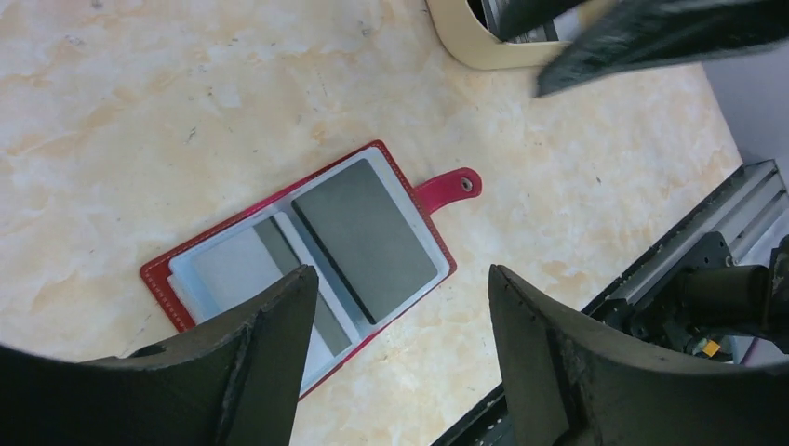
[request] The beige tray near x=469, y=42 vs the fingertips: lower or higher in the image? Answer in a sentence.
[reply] In the image, the beige tray near x=469, y=42 appears higher than the fingertips.
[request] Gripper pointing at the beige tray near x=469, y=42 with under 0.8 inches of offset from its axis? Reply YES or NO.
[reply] NO
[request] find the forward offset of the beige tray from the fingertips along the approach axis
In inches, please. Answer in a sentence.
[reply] The along-axis distance from the fingertips to the beige tray works out to 8.2 inches.
